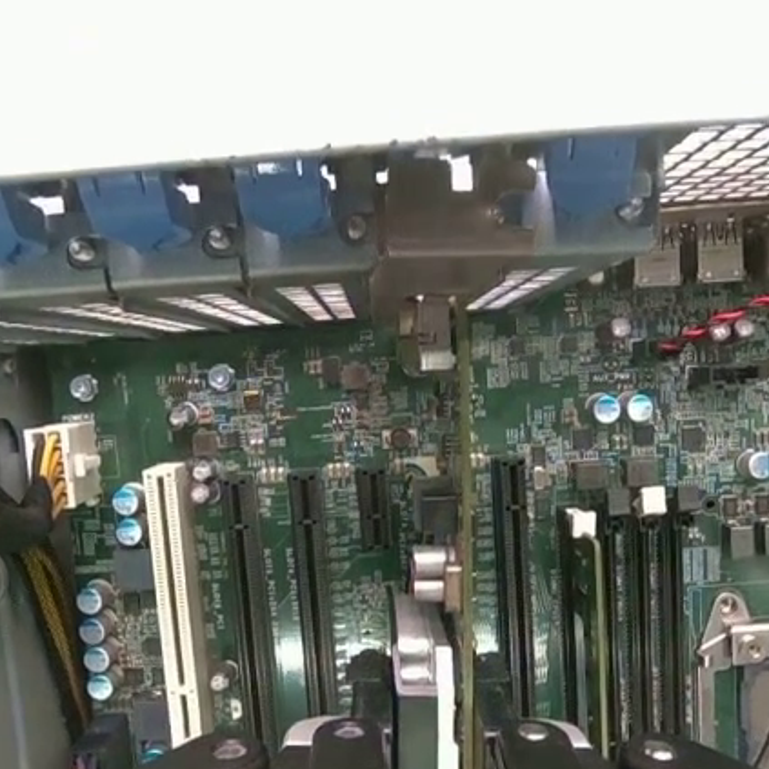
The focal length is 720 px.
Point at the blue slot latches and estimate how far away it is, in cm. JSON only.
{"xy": [284, 193], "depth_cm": 9.3}
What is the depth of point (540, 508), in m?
0.22
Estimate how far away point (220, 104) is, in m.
0.07
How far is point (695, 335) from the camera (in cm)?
18.9
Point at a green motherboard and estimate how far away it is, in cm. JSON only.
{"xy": [355, 453], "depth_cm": 21.9}
